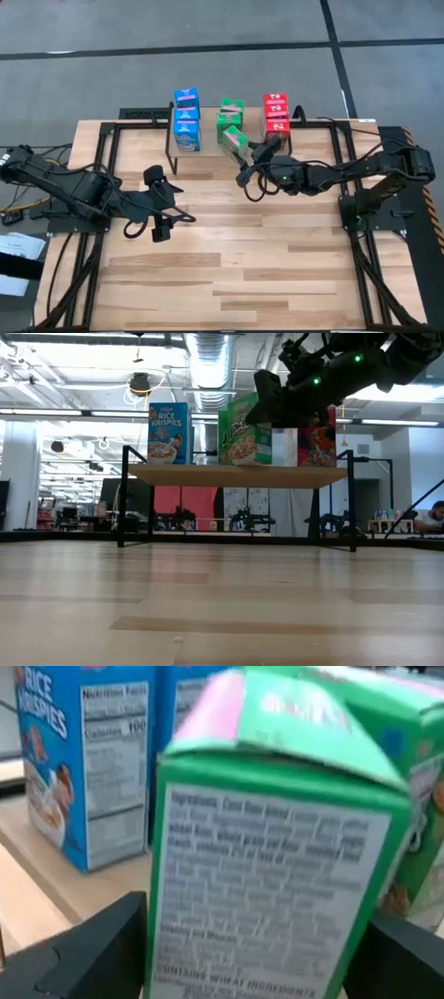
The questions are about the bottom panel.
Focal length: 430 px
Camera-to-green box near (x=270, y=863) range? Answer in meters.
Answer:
0.083 meters.
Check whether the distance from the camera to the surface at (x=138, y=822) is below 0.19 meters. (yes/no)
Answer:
No.
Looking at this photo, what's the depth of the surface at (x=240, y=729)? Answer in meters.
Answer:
0.084 meters.
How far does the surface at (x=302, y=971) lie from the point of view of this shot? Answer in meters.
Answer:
0.096 meters.
